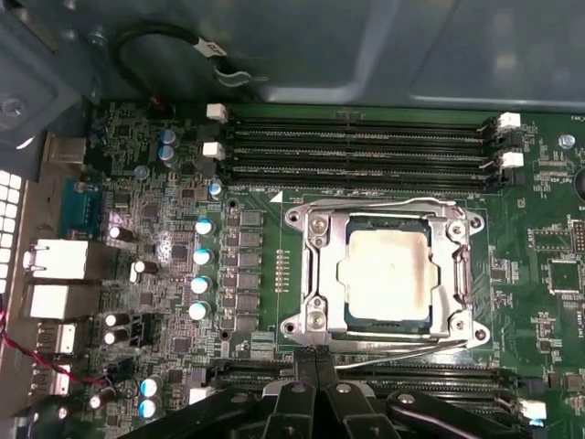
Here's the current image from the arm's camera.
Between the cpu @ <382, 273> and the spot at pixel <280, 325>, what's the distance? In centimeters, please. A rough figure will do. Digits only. 6
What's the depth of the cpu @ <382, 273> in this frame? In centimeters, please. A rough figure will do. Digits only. 18
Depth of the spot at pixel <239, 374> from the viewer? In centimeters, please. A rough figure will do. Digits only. 17
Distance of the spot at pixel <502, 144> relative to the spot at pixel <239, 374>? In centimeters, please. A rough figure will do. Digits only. 17
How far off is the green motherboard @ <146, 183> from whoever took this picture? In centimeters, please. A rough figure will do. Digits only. 19
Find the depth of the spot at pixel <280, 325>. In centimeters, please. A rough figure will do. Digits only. 18
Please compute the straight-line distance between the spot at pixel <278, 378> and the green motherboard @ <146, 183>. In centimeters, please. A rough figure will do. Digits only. 12
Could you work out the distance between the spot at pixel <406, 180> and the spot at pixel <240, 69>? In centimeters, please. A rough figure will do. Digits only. 10
